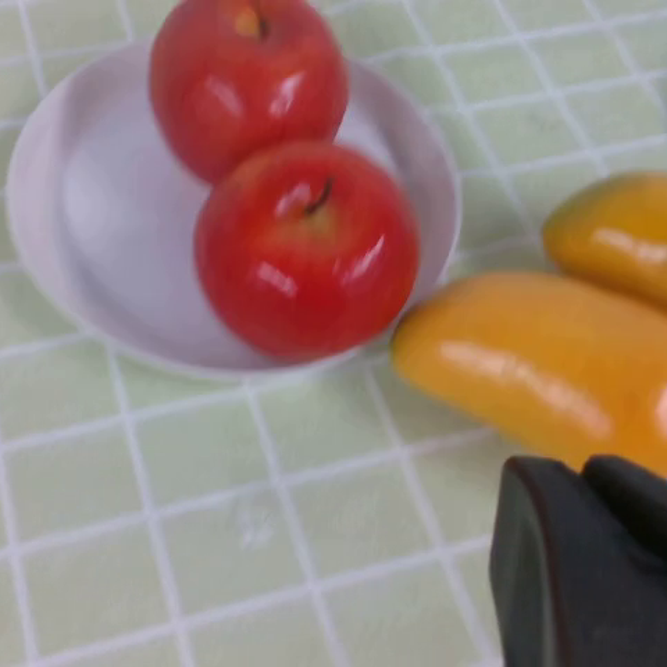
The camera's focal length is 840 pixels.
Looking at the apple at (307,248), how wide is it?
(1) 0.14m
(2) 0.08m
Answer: 2
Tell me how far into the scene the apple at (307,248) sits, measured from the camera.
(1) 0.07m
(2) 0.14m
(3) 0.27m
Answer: 3
